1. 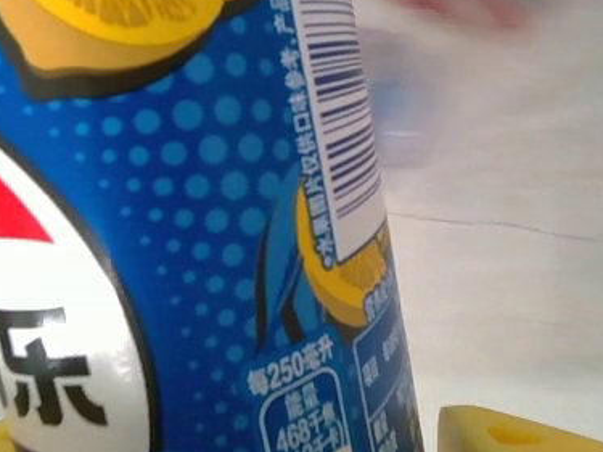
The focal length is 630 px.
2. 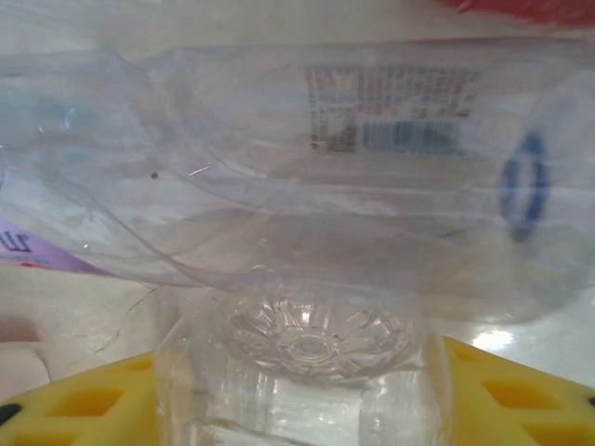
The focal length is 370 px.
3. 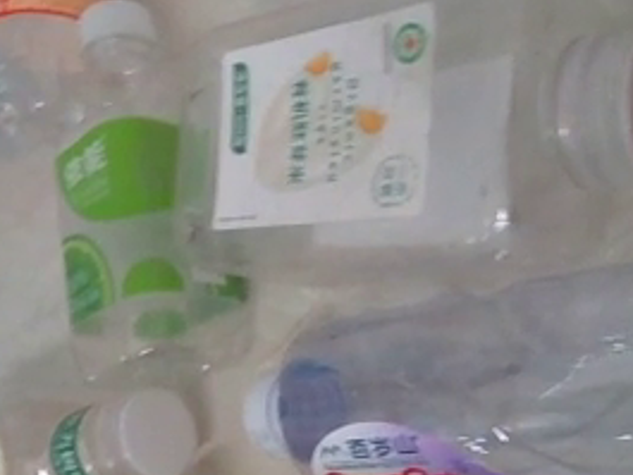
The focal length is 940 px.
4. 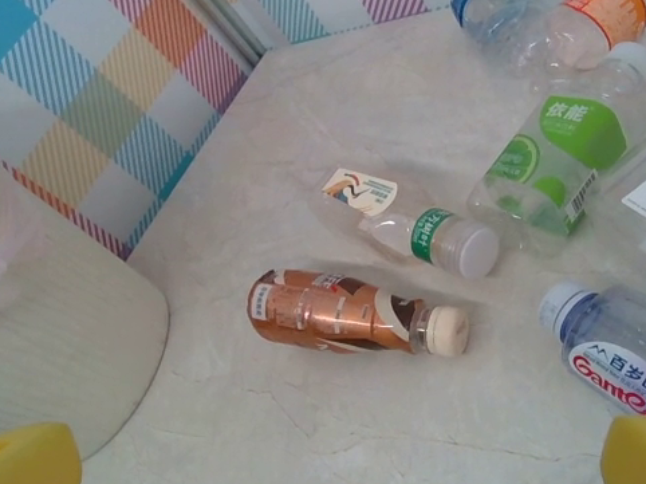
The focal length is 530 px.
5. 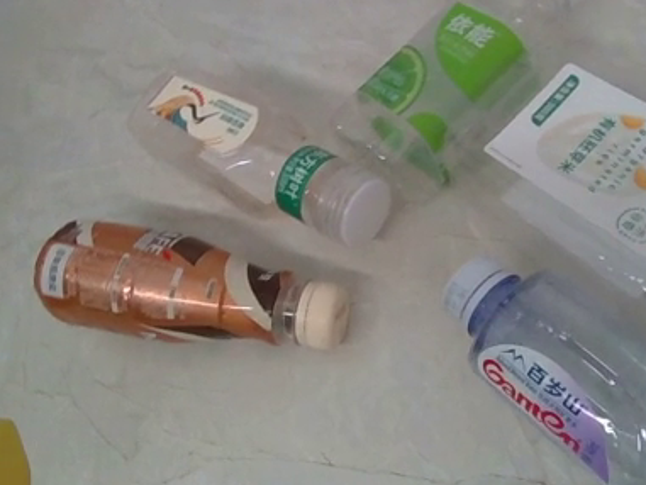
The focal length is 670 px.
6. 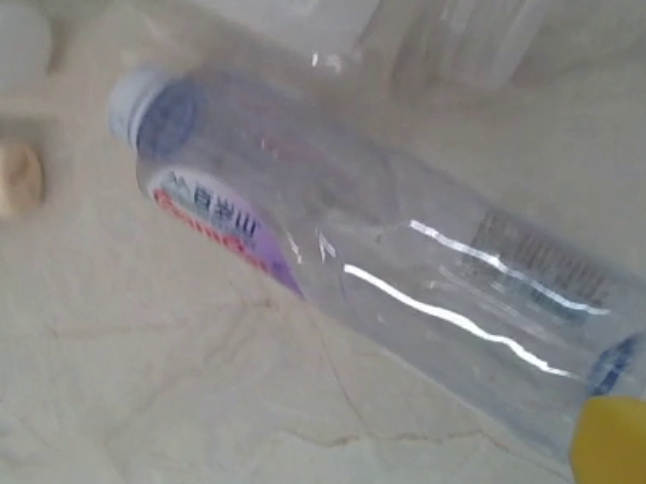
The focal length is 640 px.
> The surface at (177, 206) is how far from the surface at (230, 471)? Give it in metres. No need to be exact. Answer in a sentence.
Between the surface at (230, 471) and the surface at (177, 206), the distance is 0.10 metres.
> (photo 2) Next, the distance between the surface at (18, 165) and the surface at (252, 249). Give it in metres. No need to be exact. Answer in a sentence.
The vector from the surface at (18, 165) to the surface at (252, 249) has a length of 0.10 metres.
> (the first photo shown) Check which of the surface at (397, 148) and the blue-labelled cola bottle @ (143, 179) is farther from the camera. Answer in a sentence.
Comparing how far the surface at (397, 148) and the blue-labelled cola bottle @ (143, 179) are from the camera, the farther is the surface at (397, 148).
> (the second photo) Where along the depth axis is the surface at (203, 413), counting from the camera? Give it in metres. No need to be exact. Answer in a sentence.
The picture puts the surface at (203, 413) at a depth of 0.09 metres.
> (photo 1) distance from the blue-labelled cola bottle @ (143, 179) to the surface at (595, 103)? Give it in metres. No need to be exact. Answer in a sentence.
From the blue-labelled cola bottle @ (143, 179) to the surface at (595, 103) it is 0.18 metres.
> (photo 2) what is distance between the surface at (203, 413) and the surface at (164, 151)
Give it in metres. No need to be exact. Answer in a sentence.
A straight line from the surface at (203, 413) to the surface at (164, 151) would be 0.08 metres long.
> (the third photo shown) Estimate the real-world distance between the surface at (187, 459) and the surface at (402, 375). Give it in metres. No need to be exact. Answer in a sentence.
The segment joining the surface at (187, 459) and the surface at (402, 375) has a length of 0.14 metres.
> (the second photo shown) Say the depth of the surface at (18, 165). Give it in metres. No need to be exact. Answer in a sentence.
Relative to the camera, the surface at (18, 165) sits at a depth of 0.14 metres.
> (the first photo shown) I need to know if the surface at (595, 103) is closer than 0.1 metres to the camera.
Nope
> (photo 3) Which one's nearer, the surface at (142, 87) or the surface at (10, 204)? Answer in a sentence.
Between the surface at (142, 87) and the surface at (10, 204), the lens is nearest to the surface at (142, 87).
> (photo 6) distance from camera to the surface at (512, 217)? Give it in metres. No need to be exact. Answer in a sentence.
The surface at (512, 217) is at a depth of 0.22 metres.
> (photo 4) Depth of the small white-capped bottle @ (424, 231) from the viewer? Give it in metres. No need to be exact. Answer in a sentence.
The camera is separated from the small white-capped bottle @ (424, 231) by 0.36 metres.
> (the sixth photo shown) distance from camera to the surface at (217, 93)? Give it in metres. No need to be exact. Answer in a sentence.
From the lens, the surface at (217, 93) is about 0.21 metres away.
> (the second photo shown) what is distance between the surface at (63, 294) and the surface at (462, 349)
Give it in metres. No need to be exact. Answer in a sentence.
As the crow flies, the surface at (63, 294) to the surface at (462, 349) is 0.14 metres.
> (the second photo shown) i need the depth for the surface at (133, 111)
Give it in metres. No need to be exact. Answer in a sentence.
By my estimate, the surface at (133, 111) is 0.12 metres from the camera.
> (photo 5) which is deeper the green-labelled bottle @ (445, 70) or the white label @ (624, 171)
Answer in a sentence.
Checking the green-labelled bottle @ (445, 70) against the white label @ (624, 171), the farther from the camera turns out to be the green-labelled bottle.
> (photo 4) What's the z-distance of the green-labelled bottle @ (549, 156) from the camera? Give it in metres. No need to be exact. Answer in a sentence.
The green-labelled bottle @ (549, 156) appears at a camera distance of 0.33 metres.
